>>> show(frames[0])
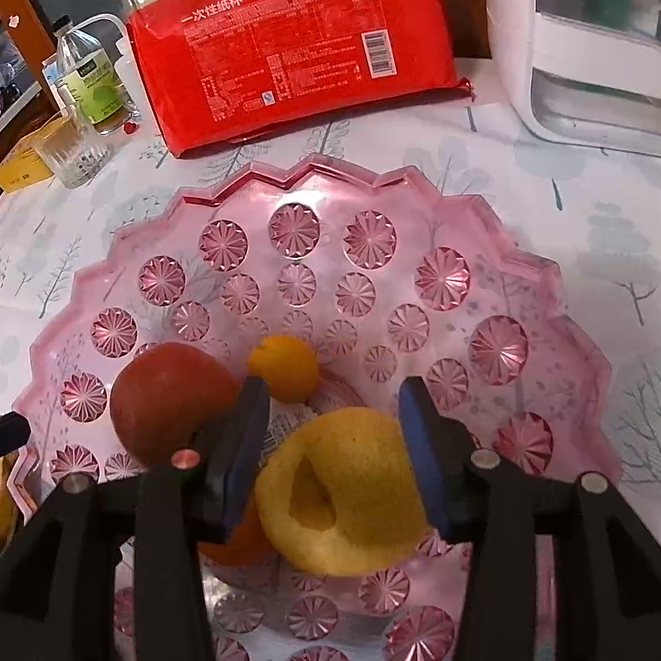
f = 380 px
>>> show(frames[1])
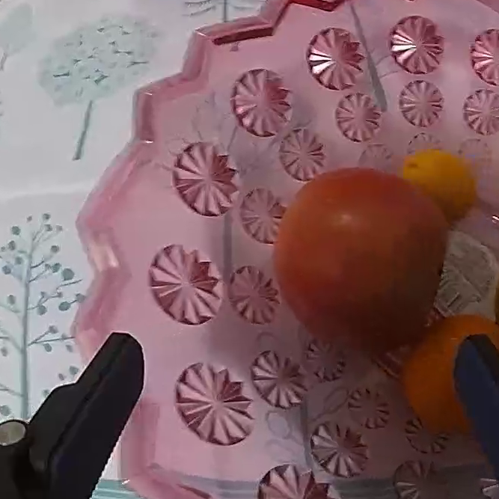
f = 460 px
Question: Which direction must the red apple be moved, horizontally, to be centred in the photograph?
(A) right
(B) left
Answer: B

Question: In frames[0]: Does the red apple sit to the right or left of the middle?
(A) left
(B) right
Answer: A

